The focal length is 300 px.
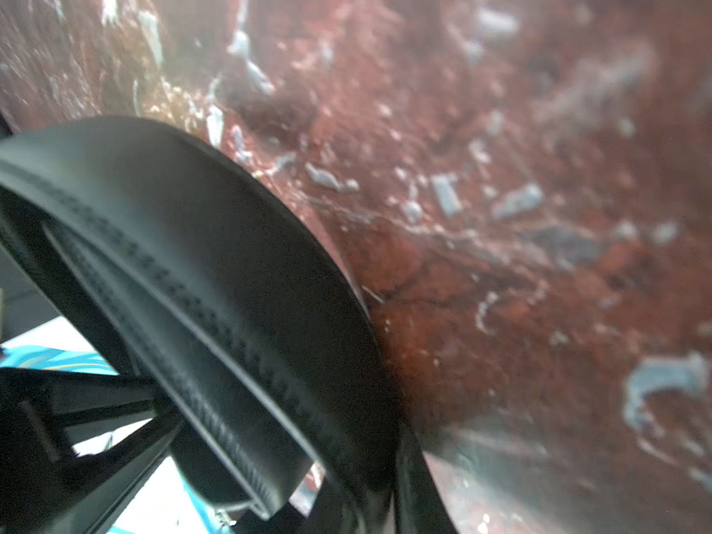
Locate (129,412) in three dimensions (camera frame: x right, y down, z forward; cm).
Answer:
(-10.7, 6.5, 15.2)

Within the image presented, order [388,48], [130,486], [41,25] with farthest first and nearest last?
[41,25] → [130,486] → [388,48]

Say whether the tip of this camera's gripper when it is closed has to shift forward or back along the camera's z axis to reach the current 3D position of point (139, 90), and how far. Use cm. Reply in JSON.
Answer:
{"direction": "forward", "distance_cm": 1.8}

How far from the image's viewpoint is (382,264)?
0.072 m

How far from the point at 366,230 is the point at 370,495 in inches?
2.28

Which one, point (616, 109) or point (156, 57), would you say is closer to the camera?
point (616, 109)

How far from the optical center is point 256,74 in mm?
72

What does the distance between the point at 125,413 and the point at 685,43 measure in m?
0.207

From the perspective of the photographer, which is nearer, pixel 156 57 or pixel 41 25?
pixel 156 57

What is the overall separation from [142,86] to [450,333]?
0.129m

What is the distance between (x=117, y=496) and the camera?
0.376 feet

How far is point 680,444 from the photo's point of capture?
1.79 inches

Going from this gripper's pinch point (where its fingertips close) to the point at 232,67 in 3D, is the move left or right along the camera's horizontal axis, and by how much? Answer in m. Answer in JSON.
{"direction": "left", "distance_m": 0.037}

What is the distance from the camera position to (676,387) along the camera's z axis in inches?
1.68

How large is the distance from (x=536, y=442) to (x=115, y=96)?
7.25 inches

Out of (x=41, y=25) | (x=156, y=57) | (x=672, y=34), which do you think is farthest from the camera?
(x=41, y=25)

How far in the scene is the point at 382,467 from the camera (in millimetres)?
75

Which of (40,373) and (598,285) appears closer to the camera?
(598,285)

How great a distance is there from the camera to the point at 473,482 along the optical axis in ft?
0.279

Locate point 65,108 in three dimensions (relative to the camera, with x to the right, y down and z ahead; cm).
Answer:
(-16.5, -8.4, 18.1)

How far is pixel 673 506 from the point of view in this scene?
0.166 ft

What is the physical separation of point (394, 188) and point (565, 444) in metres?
0.060

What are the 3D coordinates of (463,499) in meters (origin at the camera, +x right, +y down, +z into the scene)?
(0.034, 0.067, 0.092)

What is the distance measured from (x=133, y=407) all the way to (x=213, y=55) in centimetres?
15.2

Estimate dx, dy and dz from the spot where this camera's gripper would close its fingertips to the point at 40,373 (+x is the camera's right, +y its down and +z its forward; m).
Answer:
(-0.132, -0.010, 0.033)

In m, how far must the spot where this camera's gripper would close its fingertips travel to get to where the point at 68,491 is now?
0.096

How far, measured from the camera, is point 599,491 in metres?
0.059
